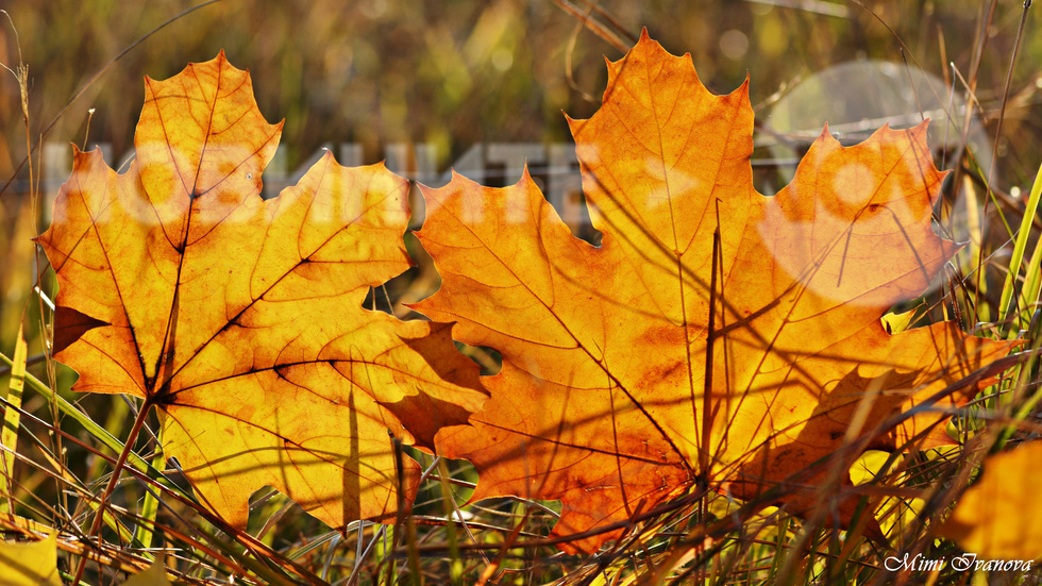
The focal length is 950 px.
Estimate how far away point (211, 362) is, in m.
0.25
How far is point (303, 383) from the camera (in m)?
0.25
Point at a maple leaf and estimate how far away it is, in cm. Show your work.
Position in the image: (695, 308)
Endpoints: (423, 313), (955, 249)
Size in the image = √((955 - 423)² + (313 - 249)²) = 536 px
Actual size ≈ 13.5 cm
Depth = focal length × actual size / size in the image = 950 × 13.5 / 536 = 23.9 cm
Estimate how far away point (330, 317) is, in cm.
24.5
